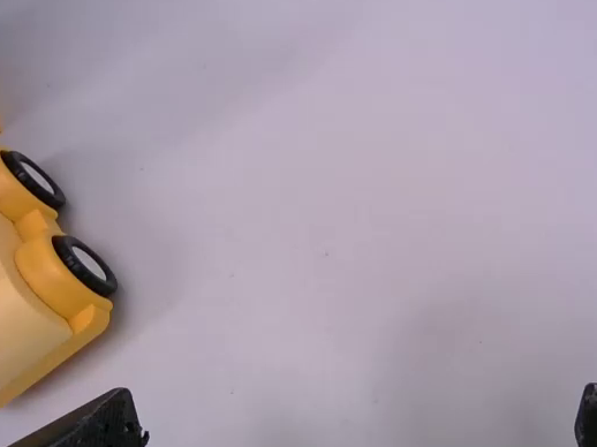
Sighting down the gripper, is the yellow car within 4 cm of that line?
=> No.
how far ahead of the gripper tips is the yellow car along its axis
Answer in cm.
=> 5.3 cm.
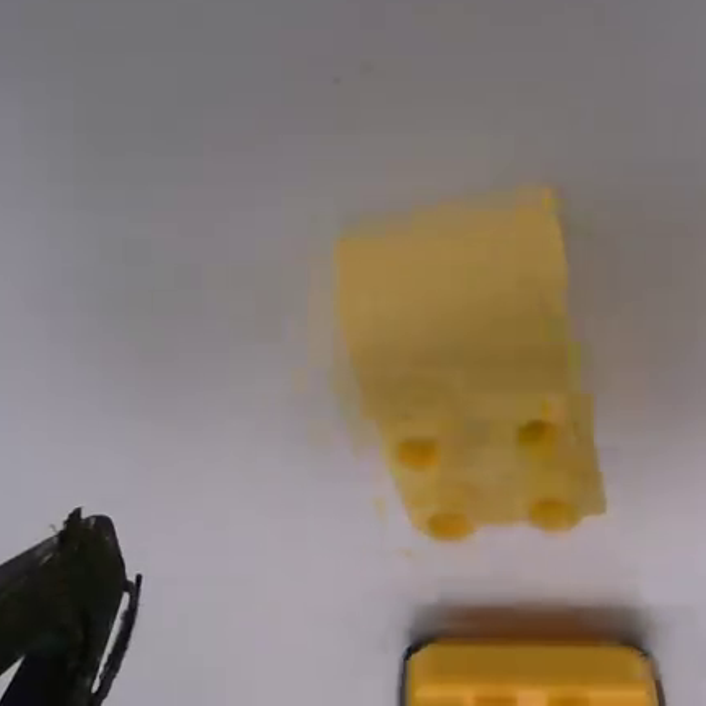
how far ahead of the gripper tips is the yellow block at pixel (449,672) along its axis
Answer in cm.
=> 2.0 cm.
